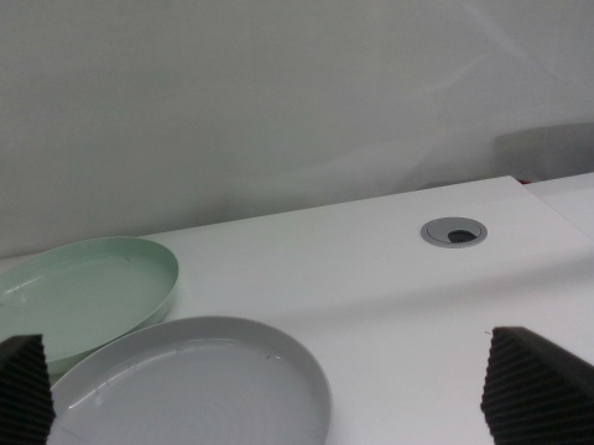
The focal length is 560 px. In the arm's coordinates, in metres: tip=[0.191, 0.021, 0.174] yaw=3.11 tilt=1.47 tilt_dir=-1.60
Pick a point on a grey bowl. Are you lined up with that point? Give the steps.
Grey bowl: at (187, 389)
Going straight down, the gripper lands: below the picture
Gap right in the picture ≈ -0.063 m
Gap up in the picture ≈ 0.193 m
Picture right, in the arm's axes = (cos(yaw), sin(yaw)) = (cos(3.11), sin(3.11)) = (-1.000, 0.032)
Picture up, in the arm's axes = (-sin(yaw), cos(yaw)) = (-0.032, -1.000)
Move = gap right * picture right + gap up * picture up = -0.063 * (-1.000, 0.032) + 0.193 * (-0.032, -1.000) = (0.057, -0.195) m
Target = tip + move = (0.191, 0.021) + (0.057, -0.195) = (0.248, -0.174) m
Distance to move = sqrt(0.057^2 + (-0.195)^2) = 0.203 m
Lined up (within 0.02 m)? 0.203 >= 0.02, so no
